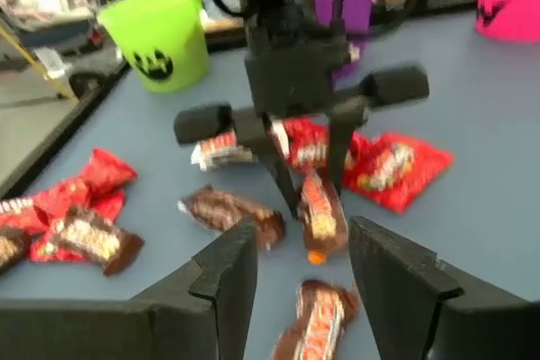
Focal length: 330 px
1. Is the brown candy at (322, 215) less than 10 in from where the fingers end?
yes
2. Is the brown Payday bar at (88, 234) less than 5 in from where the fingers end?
no
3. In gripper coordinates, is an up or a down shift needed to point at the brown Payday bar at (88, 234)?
down
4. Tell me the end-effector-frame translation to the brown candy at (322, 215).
1.0 in right, 2.0 in down, 4.7 in forward
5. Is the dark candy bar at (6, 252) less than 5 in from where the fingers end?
no
